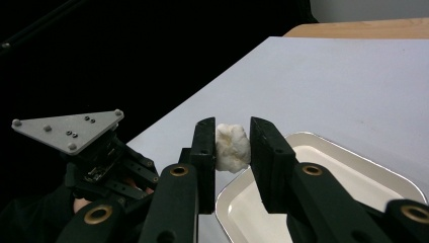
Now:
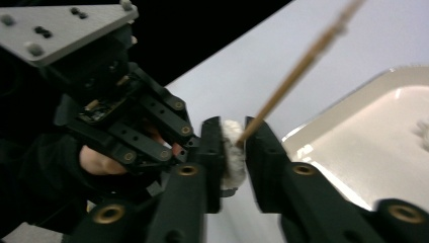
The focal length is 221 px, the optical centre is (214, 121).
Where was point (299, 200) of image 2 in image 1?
on the gripper
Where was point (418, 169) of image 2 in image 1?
hidden
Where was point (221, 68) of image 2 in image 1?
[179, 123]
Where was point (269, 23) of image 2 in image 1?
[218, 82]
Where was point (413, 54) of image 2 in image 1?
[306, 119]
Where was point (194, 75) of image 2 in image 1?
[157, 129]
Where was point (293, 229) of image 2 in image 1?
on the gripper
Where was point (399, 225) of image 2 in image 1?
on the gripper
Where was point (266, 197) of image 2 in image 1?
on the gripper
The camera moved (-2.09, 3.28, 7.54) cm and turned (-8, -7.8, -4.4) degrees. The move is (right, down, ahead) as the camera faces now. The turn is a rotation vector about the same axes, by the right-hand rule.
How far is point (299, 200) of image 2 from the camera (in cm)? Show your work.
Same point in image 1: it moves with the camera, so can't triangulate
Depth ≈ 5.8 cm
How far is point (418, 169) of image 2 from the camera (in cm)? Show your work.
Same point in image 1: hidden, so can't triangulate
Depth ≈ 14.3 cm
